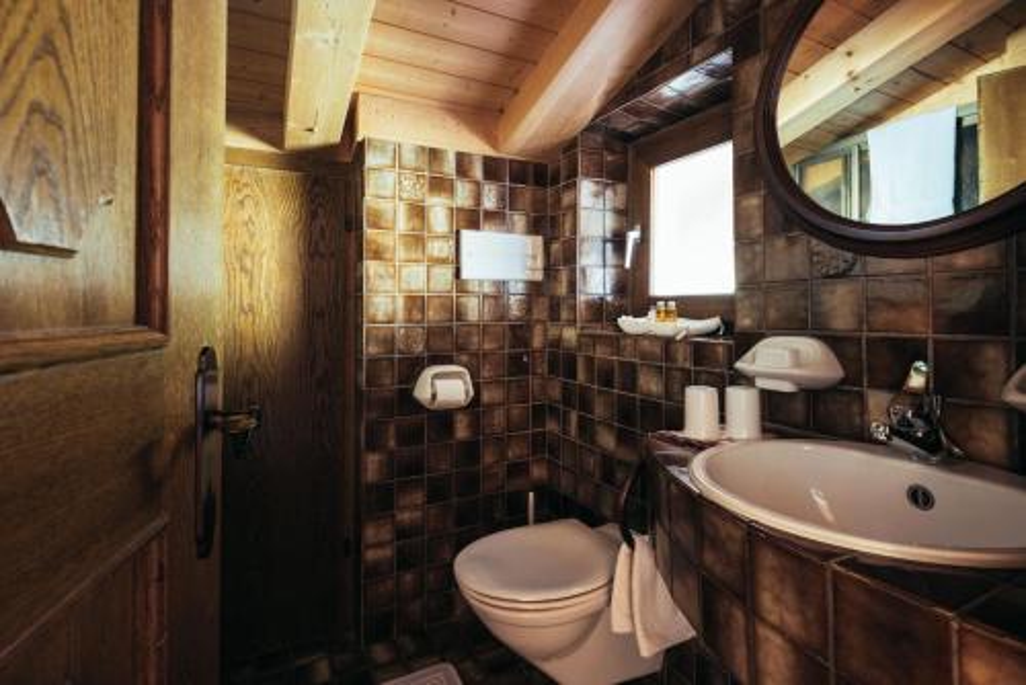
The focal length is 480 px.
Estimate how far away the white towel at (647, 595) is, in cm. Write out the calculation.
Edge pixels: (622, 538), (674, 646)
Actual size ≈ 30.8 cm
Size in pixels = √((674 - 622)² + (646 - 538)²) = 120 px
Depth = focal length × actual size / size in pixels = 480 × 30.8 / 120 = 123.2 cm
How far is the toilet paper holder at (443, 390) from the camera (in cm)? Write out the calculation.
Edge pixels: (412, 389), (474, 389)
Actual size ≈ 23.7 cm
Size in pixels = 474 - 412 = 62 px
Depth = focal length × actual size / size in pixels = 480 × 23.7 / 62 = 183.5 cm
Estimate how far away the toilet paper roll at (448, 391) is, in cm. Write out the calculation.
Edge pixels: (432, 393), (468, 393)
Actual size ≈ 13.5 cm
Size in pixels = 468 - 432 = 36 px
Depth = focal length × actual size / size in pixels = 480 × 13.5 / 36 = 180.0 cm
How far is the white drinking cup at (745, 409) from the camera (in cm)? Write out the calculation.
Edge pixels: (743, 385), (743, 440)
Actual size ≈ 12.7 cm
Size in pixels = 440 - 385 = 55 px
Depth = focal length × actual size / size in pixels = 480 × 12.7 / 55 = 110.8 cm
